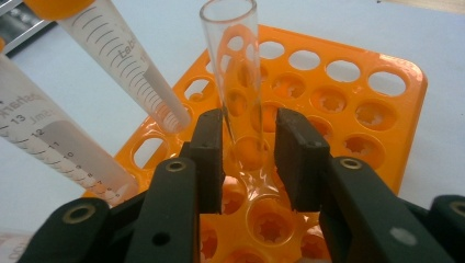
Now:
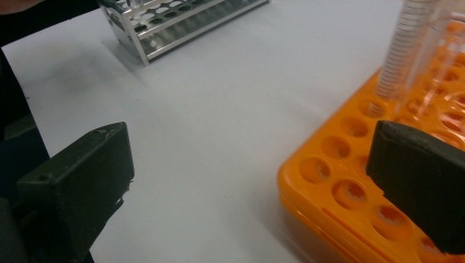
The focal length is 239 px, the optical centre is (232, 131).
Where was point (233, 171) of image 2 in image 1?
out of view
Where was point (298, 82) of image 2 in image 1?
[95, 134]
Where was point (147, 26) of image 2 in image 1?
out of view
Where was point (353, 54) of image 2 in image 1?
[173, 71]
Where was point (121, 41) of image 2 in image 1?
out of view
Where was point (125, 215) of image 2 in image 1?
out of view
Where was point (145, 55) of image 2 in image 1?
out of view
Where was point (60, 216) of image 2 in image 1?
on the gripper
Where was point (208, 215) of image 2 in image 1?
out of view
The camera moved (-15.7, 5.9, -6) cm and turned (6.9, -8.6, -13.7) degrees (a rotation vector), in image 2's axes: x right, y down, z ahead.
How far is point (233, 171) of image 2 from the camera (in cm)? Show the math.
Match in image 1: out of view, so can't triangulate
Estimated depth: about 20.5 cm
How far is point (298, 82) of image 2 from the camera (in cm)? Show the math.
Match in image 1: (95, 134)
Lens distortion: small
Corrected for the turn = (95, 134) rotated by (-6.9, 8.6, 13.7) degrees = (138, 135)
Parallax in x = 138 - 298 = -160 px
Pixels from centre = 138 - 232 = -94 px
Depth = (focal length * move right - pixels from centre * move ahead) / parallax = (239 * (-15.7) - (-94) * (-6)) / (-160) = (-3752.3 - 564) / (-160) = -4316.3 / (-160) = 27.0 cm
